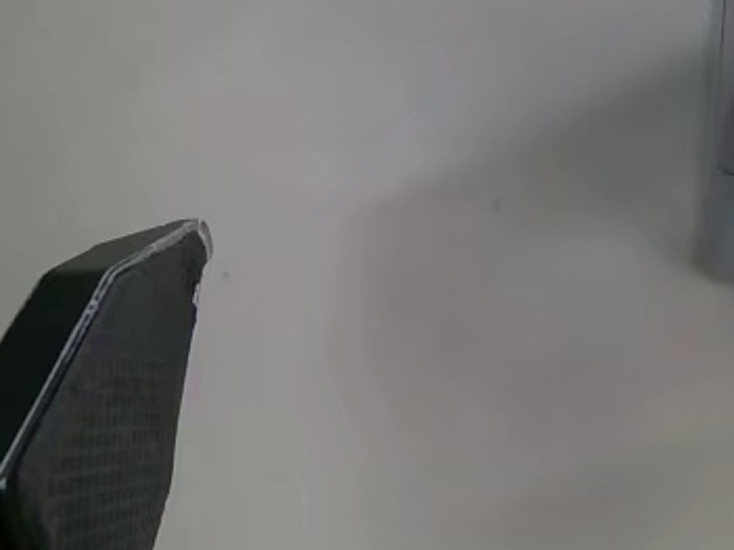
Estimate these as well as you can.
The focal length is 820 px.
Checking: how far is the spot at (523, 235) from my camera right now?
Estimated at 146 millimetres.
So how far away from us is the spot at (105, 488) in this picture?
The camera is 75 millimetres from the spot at (105, 488).
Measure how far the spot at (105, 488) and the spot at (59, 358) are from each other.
Best guess: 13 millimetres.
